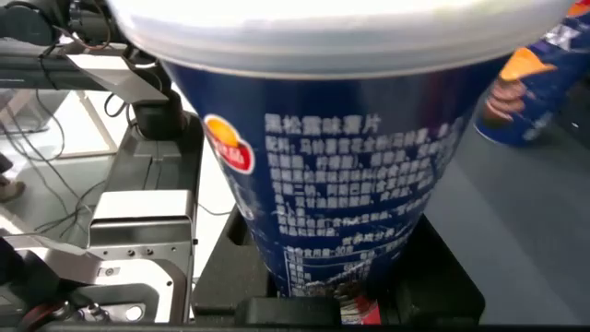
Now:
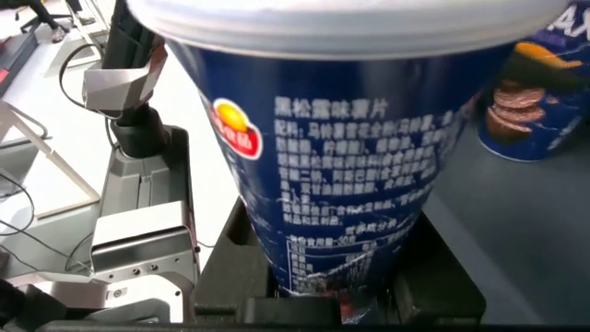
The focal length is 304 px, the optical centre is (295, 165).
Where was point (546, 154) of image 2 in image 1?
[523, 144]
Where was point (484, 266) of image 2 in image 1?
[458, 204]
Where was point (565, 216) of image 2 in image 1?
[526, 187]
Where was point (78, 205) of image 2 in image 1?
[97, 153]
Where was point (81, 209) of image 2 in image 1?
[99, 157]
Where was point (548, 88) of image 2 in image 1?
[529, 85]
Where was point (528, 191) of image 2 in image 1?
[504, 167]
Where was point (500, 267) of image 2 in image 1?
[469, 208]
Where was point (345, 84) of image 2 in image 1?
on the gripper
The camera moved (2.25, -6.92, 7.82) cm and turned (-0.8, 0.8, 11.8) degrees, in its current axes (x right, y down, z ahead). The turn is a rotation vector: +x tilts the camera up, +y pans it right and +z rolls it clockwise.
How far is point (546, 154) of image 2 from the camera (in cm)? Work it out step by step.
Match in image 1: (523, 144)
Lens distortion: small
With the camera's turn undone = (523, 144) rotated by (0.8, -0.8, -11.8) degrees = (508, 95)
Parallax in y = 95 - 154 = -59 px
Pixels from centre = 95 - 165 = -70 px
Depth = (focal length × move down - pixels from centre × move ahead) / parallax = (304 × (-6.92) - (-70) × 7.82) / (-59) = (-2103.68 - (-547.4)) / (-59) = -1556.28 / (-59) = 26.4 cm
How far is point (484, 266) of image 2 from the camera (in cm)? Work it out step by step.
Match in image 1: (458, 204)
Lens distortion: small
With the camera's turn undone = (458, 204) rotated by (0.8, -0.8, -11.8) degrees = (456, 166)
Parallax in y = 166 - 266 = -100 px
Pixels from centre = 166 - 165 = 1 px
Depth = (focal length × move down - pixels from centre × move ahead) / parallax = (304 × (-6.92) - 1 × 7.82) / (-100) = (-2103.68 - 7.82) / (-100) = -2111.5 / (-100) = 21.1 cm
